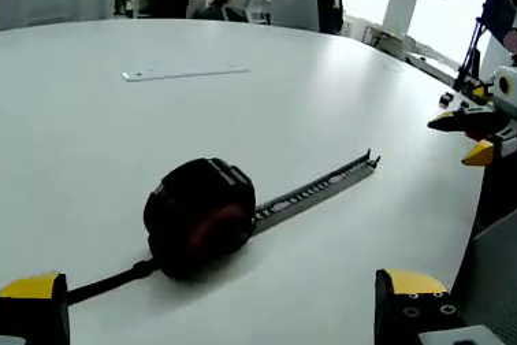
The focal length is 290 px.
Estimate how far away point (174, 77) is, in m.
0.562
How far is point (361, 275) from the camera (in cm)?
23.5
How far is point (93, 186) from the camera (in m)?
0.269
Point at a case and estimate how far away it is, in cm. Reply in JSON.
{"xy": [200, 214], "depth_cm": 18.4}
